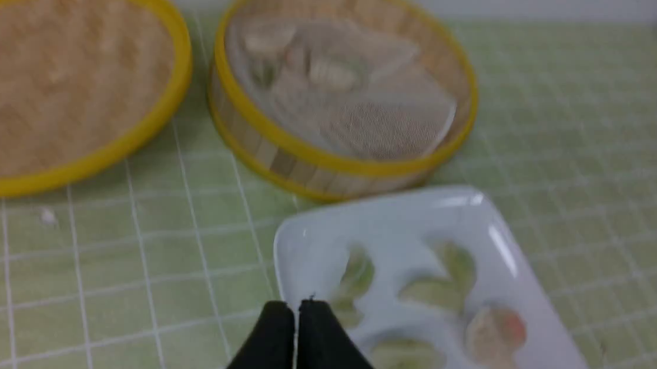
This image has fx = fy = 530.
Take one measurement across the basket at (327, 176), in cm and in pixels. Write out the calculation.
Real size ~ 26.0 cm
Edge pixels: (208, 95), (476, 95)
Size in pixels = 476 - 208 = 268 px
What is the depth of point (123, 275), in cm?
40.7
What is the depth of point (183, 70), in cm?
42.7
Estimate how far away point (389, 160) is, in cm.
49.7
